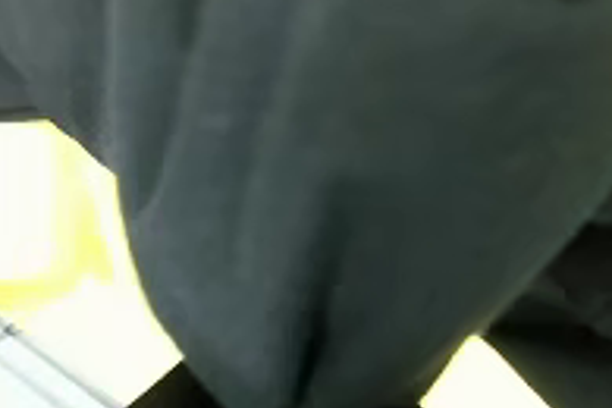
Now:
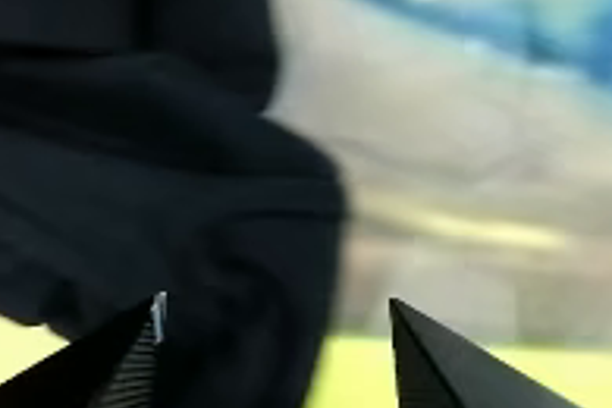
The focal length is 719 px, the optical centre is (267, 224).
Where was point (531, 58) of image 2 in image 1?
out of view
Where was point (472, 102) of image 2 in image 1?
out of view
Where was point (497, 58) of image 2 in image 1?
out of view
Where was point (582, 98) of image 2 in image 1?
out of view
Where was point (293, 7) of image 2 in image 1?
out of view
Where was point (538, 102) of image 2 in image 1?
out of view
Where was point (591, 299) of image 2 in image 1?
out of view
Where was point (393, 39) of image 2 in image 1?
out of view
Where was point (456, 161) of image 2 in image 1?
out of view
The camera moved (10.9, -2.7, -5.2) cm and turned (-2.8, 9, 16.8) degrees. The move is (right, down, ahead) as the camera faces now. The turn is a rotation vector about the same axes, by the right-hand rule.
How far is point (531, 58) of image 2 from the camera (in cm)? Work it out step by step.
Same point in image 1: out of view, so can't triangulate
Estimated depth ≈ 21.9 cm
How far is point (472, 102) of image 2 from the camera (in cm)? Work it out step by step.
Same point in image 1: out of view, so can't triangulate
Estimated depth ≈ 22.7 cm
